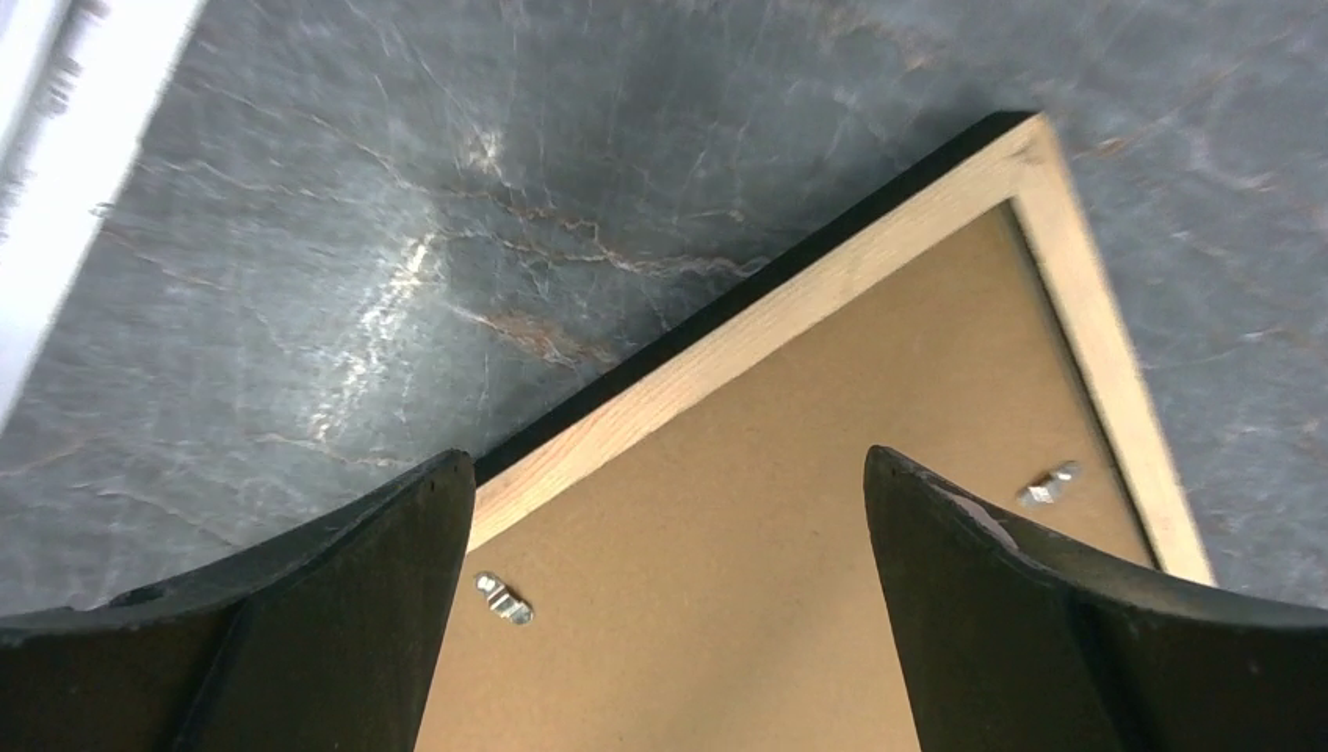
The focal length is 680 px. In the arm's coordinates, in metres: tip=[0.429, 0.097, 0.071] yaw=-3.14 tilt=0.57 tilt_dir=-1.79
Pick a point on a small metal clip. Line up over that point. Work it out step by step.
Small metal clip: at (509, 607)
Where the gripper would land: (646, 399)
Offset right in the image ~ -0.044 m
Offset up in the image ~ -0.075 m
Image right, in the arm's axes = (cos(yaw), sin(yaw)) = (cos(-3.14), sin(-3.14)) = (-1.000, -0.002)
Image up, in the arm's axes = (-sin(yaw), cos(yaw)) = (0.002, -1.000)
Move = offset right * image right + offset up * image up = -0.044 * (-1.000, -0.002) + (-0.075) * (0.002, -1.000) = (0.044, 0.075) m
Target = tip + move = (0.429, 0.097) + (0.044, 0.075) = (0.473, 0.172) m
Distance to move = sqrt(0.044**2 + 0.075**2) = 0.087 m
Lined up to begin with (within 0.02 m)? 0.087 >= 0.02, so no
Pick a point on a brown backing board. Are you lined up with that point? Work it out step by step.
Brown backing board: at (703, 643)
Where the gripper would land: (646, 399)
Offset right in the image ~ 0.020 m
Offset up in the image ~ -0.097 m
Image right, in the arm's axes = (cos(yaw), sin(yaw)) = (cos(-3.14), sin(-3.14)) = (-1.000, -0.002)
Image up, in the arm's axes = (-sin(yaw), cos(yaw)) = (0.002, -1.000)
Move = offset right * image right + offset up * image up = 0.020 * (-1.000, -0.002) + (-0.097) * (0.002, -1.000) = (-0.020, 0.097) m
Target = tip + move = (0.429, 0.097) + (-0.020, 0.097) = (0.409, 0.194) m
Distance to move = sqrt((-0.020)**2 + 0.097**2) = 0.099 m
Lined up (within 0.02 m)? 0.099 >= 0.02, so no
